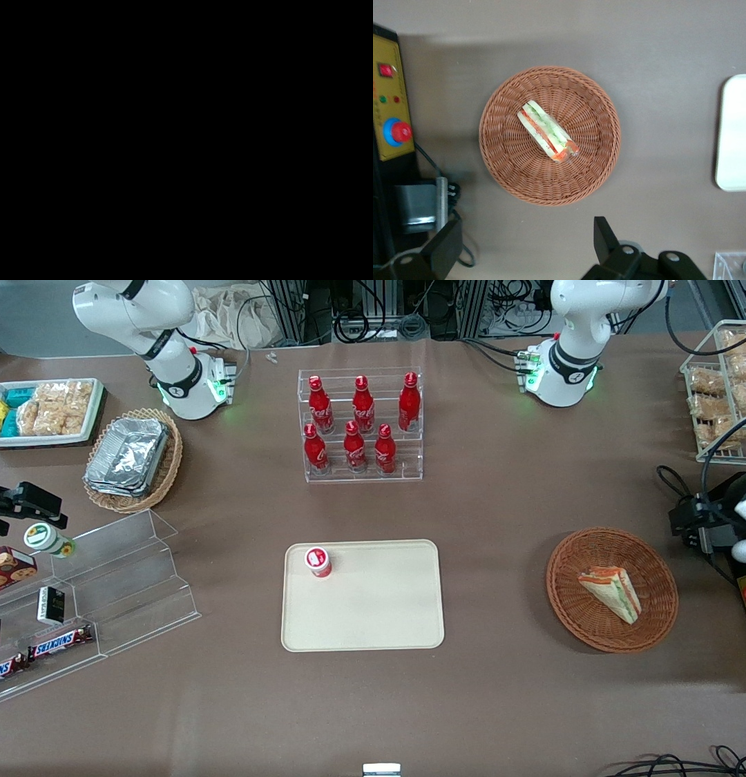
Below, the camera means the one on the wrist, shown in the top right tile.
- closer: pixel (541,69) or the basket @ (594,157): pixel (541,69)
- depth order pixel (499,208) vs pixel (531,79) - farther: pixel (499,208)
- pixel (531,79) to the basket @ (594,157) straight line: 8.6 in
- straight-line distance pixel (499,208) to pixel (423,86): 13.1 in
